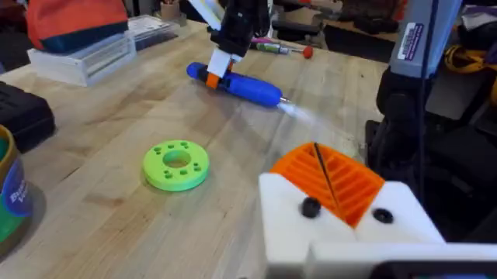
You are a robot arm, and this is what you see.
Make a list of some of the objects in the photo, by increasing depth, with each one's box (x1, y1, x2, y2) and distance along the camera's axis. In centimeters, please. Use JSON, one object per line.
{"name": "black plastic case", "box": [0, 81, 55, 153], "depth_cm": 37.9}
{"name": "green plastic ring", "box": [143, 140, 210, 191], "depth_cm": 39.7}
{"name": "clear plastic box", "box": [128, 15, 179, 51], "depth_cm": 73.6}
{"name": "green cylindrical container", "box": [255, 43, 290, 54], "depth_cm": 80.8}

